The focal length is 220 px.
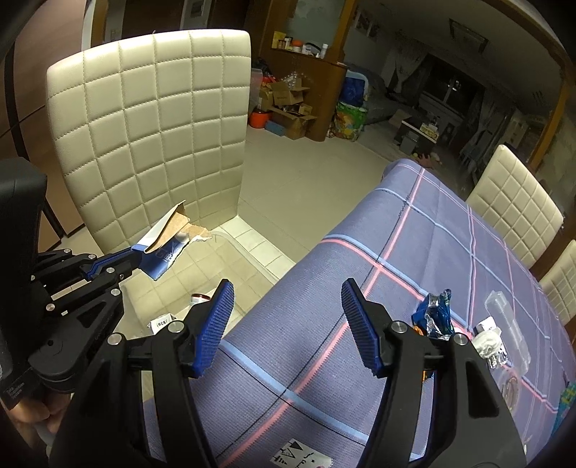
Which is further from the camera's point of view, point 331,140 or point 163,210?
point 331,140

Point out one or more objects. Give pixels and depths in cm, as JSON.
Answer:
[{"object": "bench", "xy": [162, 132], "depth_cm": 31.8}]

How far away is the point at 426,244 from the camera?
276 mm

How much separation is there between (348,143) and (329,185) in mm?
1017

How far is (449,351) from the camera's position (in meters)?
0.058

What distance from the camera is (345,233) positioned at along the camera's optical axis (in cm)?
26.0

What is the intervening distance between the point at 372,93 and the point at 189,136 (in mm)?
4575

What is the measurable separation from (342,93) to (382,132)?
1.252 metres

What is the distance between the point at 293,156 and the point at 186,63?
166.6 centimetres

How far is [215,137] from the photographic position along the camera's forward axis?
1.338 ft

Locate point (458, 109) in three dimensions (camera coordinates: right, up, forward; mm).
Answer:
(4358, 3082, 3745)

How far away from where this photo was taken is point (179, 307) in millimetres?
432

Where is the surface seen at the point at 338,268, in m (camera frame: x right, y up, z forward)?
(0.051, -0.038, 0.219)

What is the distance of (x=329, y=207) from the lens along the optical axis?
152.0 cm

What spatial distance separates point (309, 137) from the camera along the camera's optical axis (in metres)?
2.198

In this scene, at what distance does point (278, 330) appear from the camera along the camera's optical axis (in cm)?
16.5

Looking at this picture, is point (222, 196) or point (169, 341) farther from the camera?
point (222, 196)
